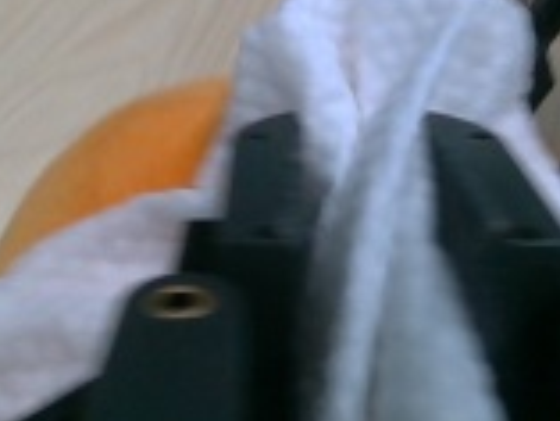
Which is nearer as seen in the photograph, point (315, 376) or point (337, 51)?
point (315, 376)

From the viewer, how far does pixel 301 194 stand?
0.276ft

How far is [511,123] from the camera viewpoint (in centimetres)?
11.8

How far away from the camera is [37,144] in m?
0.250

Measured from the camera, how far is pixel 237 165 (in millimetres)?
89

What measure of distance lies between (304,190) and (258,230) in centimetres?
1.2

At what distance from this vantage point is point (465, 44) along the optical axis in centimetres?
11.3

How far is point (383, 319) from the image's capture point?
83mm

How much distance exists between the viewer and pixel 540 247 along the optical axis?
71 mm

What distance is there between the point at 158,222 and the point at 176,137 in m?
0.021

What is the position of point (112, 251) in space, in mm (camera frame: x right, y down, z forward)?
(-22, 5, 101)

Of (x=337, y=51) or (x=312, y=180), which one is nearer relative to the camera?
(x=312, y=180)

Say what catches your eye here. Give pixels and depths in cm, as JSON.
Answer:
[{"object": "white wipe", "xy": [376, 80], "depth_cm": 10.9}]

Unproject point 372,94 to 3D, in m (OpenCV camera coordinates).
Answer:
(0.013, -0.016, 0.107)

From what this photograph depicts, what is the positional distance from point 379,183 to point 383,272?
1.1 cm

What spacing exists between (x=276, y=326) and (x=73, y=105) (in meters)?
0.203

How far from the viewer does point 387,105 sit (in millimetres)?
103

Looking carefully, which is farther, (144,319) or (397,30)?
(397,30)
